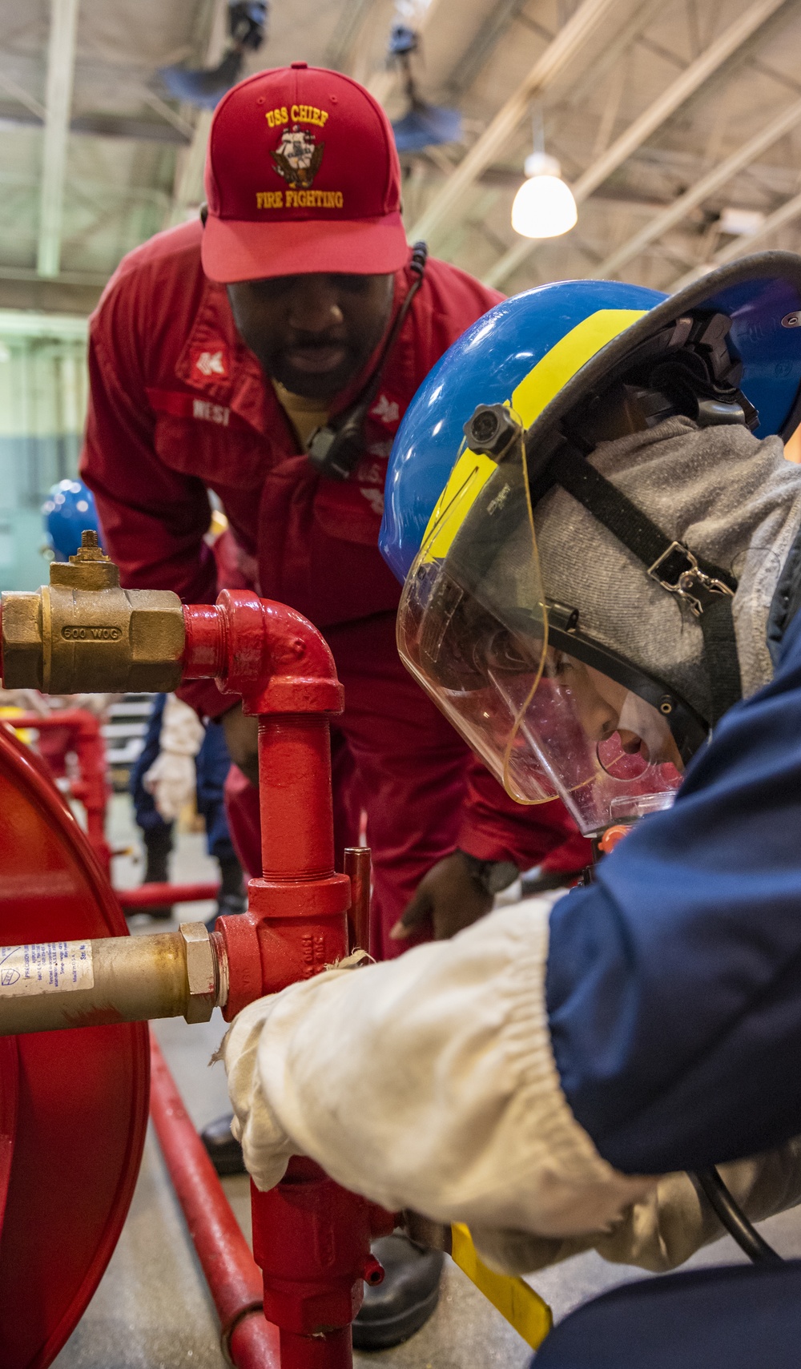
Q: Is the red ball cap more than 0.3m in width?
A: no
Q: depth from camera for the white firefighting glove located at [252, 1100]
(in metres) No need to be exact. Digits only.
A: 0.71
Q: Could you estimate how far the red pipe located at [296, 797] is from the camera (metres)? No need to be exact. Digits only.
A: 0.84
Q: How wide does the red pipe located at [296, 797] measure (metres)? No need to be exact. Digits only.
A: 0.04
